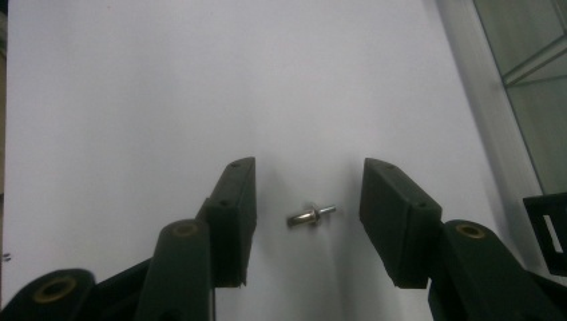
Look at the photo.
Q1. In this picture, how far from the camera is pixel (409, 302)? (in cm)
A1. Around 10.4 cm.

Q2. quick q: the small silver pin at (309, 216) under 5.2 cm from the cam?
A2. Nope.

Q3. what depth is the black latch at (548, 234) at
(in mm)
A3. Around 97 mm.

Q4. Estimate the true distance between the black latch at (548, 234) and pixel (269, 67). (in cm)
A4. Around 11.8 cm.

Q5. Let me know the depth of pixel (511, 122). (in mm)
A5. Around 116 mm.

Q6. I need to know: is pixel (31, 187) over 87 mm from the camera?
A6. Yep.

